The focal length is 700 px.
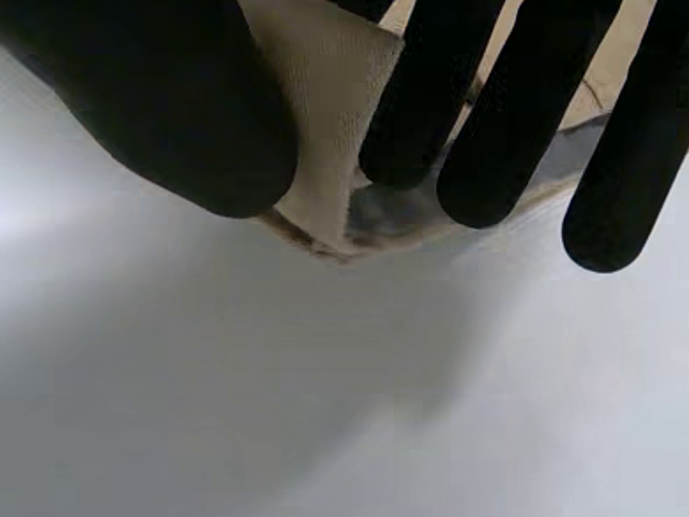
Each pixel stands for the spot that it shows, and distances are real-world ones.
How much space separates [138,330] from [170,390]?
17mm

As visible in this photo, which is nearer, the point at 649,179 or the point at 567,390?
the point at 649,179

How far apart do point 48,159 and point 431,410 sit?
12.0cm

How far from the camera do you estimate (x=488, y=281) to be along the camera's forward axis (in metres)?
0.225

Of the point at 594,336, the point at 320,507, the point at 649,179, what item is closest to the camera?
the point at 649,179

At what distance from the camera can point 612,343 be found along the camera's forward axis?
0.234 meters

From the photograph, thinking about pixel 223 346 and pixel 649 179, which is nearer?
pixel 649 179

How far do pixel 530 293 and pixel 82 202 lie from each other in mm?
141

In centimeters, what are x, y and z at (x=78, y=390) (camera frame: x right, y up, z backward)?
(-6.0, -3.0, -16.1)

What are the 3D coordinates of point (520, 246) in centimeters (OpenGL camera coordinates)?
(5.9, 0.4, -23.2)

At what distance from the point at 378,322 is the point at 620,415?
0.089m

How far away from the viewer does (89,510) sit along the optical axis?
0.152 metres

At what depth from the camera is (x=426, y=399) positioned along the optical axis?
0.191 metres

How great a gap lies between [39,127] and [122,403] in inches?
2.97

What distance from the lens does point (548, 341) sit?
22.2 cm

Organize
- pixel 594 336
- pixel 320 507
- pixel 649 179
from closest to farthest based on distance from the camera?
1. pixel 649 179
2. pixel 320 507
3. pixel 594 336

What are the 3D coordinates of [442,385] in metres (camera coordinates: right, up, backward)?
(0.028, -0.036, -0.195)

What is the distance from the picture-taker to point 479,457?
0.622 feet

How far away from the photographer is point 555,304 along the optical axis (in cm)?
23.2

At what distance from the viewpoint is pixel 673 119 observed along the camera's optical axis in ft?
0.361

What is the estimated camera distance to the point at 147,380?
167 mm

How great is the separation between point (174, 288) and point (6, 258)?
0.127 feet
